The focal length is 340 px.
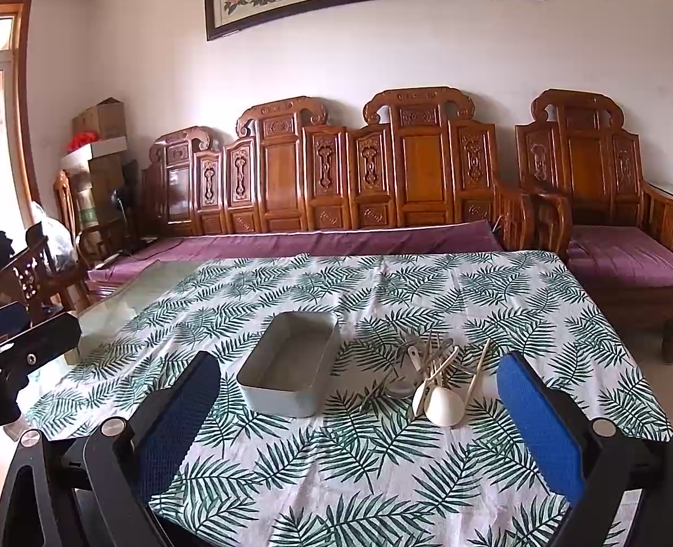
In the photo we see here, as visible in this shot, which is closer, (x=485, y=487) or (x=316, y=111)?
(x=485, y=487)

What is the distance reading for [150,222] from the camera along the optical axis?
1991 millimetres

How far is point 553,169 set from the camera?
4.248ft

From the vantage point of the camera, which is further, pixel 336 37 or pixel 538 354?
pixel 336 37

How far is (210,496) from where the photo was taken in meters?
0.337

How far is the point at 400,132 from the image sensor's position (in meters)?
1.471

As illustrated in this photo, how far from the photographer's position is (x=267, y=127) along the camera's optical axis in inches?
64.77

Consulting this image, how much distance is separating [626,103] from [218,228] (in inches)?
92.14

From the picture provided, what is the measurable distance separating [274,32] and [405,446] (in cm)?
188.0

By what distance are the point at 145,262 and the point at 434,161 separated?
149.5 cm

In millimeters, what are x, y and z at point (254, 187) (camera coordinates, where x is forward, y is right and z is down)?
(1739, -441, -453)

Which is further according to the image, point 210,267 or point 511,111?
point 511,111

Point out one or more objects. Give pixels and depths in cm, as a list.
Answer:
- pale rectangular tray (289, 368): 56.5 cm
- carved wooden sofa (361, 186): 157.8 cm

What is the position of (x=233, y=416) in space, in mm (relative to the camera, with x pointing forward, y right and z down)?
(473, -159, 217)

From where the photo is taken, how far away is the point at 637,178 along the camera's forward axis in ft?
3.726

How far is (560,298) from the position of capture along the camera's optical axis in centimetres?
62.4

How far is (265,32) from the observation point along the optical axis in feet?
4.808

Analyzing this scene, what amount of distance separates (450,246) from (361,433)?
962mm
